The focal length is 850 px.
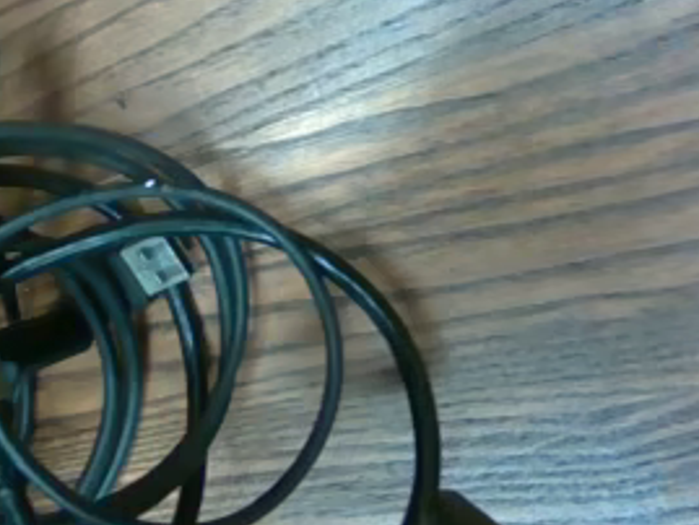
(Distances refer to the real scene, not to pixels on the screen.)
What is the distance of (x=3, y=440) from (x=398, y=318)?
0.270 ft

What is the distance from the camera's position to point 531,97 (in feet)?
0.553

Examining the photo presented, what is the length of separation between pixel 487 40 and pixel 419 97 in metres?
0.016

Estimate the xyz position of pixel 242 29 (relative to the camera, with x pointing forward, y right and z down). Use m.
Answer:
(0.175, -0.023, -0.049)

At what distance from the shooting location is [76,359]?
0.198m

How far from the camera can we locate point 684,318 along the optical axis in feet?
0.567

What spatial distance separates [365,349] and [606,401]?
4.8cm

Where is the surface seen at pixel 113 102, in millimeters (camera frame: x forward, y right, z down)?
(183, -53, -36)

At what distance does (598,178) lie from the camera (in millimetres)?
170

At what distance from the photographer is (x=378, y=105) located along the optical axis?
0.569 feet

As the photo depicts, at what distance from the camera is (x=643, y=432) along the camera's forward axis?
17.9 centimetres

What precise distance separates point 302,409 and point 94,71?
89 millimetres

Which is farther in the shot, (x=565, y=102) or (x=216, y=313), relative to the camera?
(x=216, y=313)

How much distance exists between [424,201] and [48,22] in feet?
0.305

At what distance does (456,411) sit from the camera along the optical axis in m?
0.184

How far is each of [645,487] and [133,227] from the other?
0.113m

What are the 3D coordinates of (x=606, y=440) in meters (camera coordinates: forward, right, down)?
(0.180, 0.049, 0.035)

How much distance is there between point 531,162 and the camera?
171 millimetres

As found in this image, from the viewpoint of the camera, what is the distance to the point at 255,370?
0.624 ft
